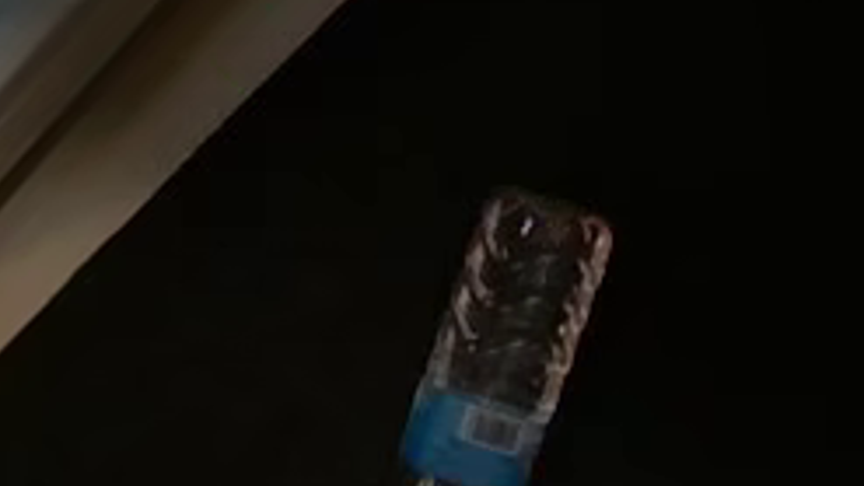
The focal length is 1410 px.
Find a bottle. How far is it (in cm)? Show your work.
Pixel: (491, 400)
Endpoints: (418, 390), (544, 434)
Apparent size = sqrt((544 - 418)^2 + (434 - 390)^2) = 133 px
True size ≈ 5.9 cm
Depth = focal length * true size / apparent size = 1410 * 5.9 / 133 = 62.5 cm
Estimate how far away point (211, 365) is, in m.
0.672
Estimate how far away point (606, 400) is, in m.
0.639
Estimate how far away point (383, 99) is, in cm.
65.6
